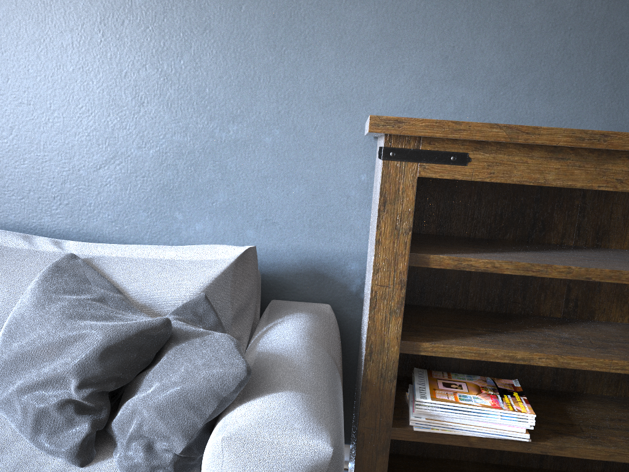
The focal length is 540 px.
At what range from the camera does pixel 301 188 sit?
5.73 feet

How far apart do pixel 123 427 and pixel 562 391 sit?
1350 mm

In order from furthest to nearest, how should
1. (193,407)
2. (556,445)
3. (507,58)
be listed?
(507,58) → (556,445) → (193,407)

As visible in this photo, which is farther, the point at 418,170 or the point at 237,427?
the point at 418,170

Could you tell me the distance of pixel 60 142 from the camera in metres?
1.78

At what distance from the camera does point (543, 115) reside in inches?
65.1

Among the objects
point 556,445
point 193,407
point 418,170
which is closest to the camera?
point 193,407

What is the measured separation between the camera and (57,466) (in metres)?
1.11

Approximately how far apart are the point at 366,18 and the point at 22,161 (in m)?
1.20

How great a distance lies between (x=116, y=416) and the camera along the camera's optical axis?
46.1 inches

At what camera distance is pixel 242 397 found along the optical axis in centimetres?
113

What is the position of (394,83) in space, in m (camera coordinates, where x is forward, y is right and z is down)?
(1.67, 0.24, -0.49)

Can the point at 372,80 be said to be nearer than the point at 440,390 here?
No

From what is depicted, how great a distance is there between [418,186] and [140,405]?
3.33 feet

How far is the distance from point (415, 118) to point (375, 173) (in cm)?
42

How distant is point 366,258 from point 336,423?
0.77m

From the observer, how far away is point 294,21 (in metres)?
1.66

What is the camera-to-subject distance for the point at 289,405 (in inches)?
41.5

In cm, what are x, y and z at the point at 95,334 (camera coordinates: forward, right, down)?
(114, -46, 19)

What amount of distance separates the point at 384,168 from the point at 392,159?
0.03m

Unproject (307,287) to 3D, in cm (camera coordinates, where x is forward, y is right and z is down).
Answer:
(180, -2, 14)

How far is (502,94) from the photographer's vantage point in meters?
1.65
